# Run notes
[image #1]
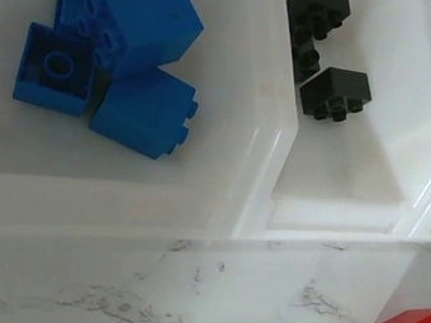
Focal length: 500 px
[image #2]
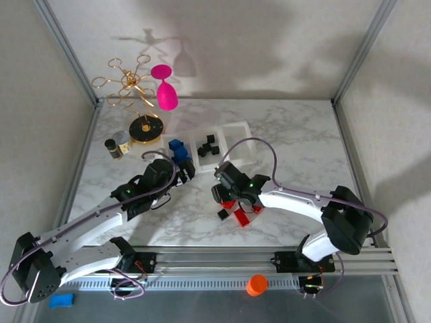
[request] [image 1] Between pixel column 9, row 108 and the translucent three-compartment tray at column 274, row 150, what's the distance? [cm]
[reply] 12.7
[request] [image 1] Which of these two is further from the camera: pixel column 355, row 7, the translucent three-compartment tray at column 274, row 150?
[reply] pixel column 355, row 7
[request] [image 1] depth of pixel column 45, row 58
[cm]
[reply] 23.8
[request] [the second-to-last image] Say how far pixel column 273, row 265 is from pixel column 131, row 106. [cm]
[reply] 12.1
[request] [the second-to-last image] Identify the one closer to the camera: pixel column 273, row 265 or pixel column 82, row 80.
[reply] pixel column 82, row 80
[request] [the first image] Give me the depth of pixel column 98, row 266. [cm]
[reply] 24.1
